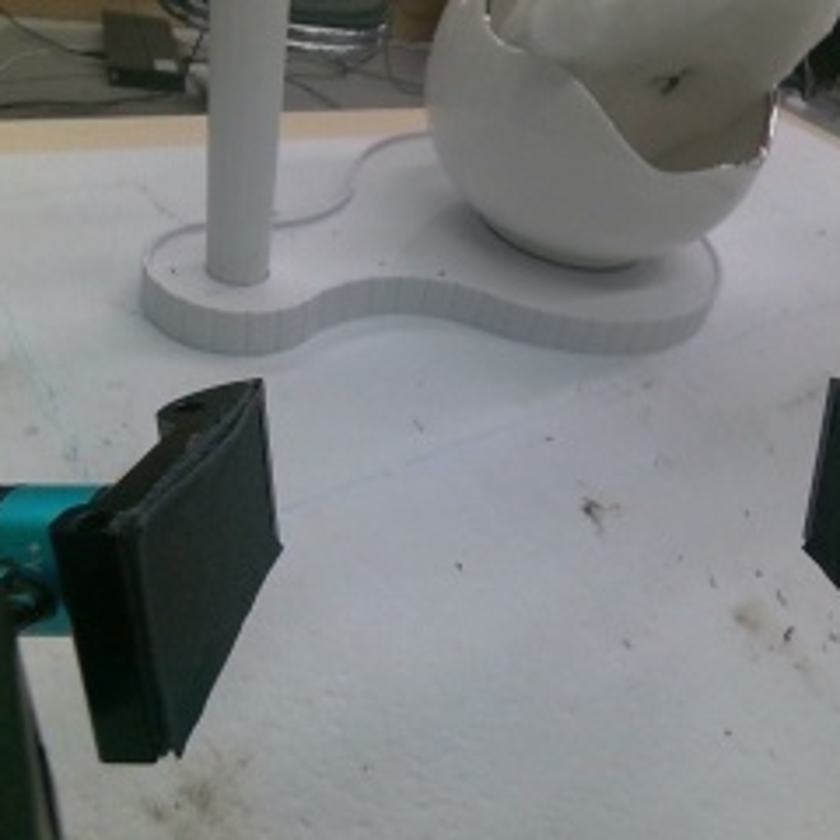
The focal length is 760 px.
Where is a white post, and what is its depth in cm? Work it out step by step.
Location: (246, 166)
Opposite edges: (208, 142), (278, 143)
Size in the image = sqrt((278 - 208)**2 + (143 - 142)**2) = 70 px
Actual size ~ 1.9 cm
Depth = focal length * actual size / size in the image = 760 * 1.9 / 70 = 20.6 cm
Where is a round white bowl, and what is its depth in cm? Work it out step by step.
Location: (540, 162)
Opposite edges: (429, 101), (738, 203)
Size in the image = sqrt((738 - 429)**2 + (203 - 101)**2) = 325 px
Actual size ~ 11.9 cm
Depth = focal length * actual size / size in the image = 760 * 11.9 / 325 = 27.8 cm
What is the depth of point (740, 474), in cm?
25.2
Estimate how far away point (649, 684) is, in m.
0.18
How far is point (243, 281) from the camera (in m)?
0.24
